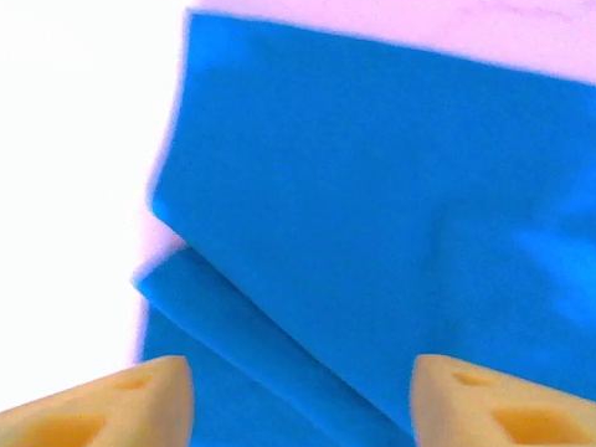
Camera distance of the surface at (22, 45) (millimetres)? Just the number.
213
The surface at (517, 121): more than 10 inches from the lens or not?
no
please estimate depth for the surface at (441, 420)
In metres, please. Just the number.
0.078
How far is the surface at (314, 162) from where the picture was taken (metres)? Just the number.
0.201
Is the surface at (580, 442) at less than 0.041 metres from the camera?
no
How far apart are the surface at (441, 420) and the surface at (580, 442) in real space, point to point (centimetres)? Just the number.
1.9
